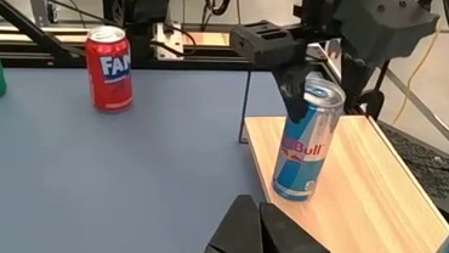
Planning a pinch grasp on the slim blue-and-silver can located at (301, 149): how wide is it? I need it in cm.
5.1 cm
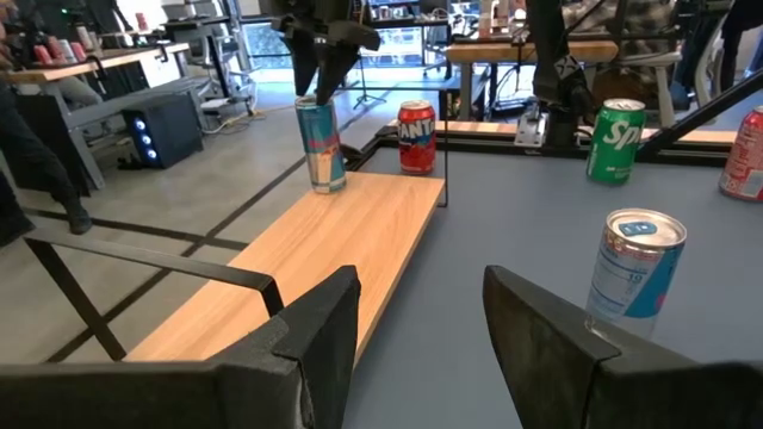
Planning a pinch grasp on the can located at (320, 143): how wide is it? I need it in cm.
5.3 cm
